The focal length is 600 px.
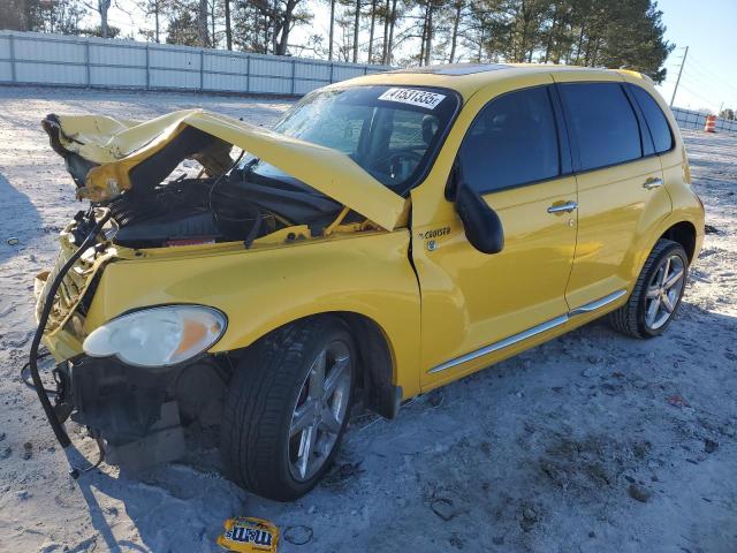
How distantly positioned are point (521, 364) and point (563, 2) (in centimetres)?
3647

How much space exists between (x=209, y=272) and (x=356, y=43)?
38643 mm

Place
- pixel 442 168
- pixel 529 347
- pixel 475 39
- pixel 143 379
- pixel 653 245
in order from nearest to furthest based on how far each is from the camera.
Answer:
pixel 143 379 → pixel 442 168 → pixel 529 347 → pixel 653 245 → pixel 475 39

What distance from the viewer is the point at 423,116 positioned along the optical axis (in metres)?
3.21

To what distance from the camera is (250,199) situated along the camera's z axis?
287 centimetres

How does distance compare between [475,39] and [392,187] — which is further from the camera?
[475,39]

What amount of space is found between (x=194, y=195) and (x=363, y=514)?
1847 mm

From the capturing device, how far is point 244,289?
2365mm

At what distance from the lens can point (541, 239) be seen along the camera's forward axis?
338cm

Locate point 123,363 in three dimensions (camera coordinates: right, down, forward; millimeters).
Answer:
(-900, 320, 2211)

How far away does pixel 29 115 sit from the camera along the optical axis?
1559 centimetres

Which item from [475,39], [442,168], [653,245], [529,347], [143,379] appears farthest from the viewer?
[475,39]

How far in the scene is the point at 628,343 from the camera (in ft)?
14.9

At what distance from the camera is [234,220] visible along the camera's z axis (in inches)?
111

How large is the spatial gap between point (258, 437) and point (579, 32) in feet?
139

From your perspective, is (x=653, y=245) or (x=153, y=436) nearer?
(x=153, y=436)

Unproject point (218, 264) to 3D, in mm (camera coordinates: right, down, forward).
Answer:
(-614, -49, 2455)

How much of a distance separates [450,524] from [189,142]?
2.07 metres

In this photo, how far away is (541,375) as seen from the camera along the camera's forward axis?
13.2 ft

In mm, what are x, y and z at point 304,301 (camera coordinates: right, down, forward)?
(-260, 101, 2441)

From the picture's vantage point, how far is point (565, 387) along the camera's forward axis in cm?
387

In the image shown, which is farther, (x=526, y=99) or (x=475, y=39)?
(x=475, y=39)

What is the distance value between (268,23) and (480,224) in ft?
118
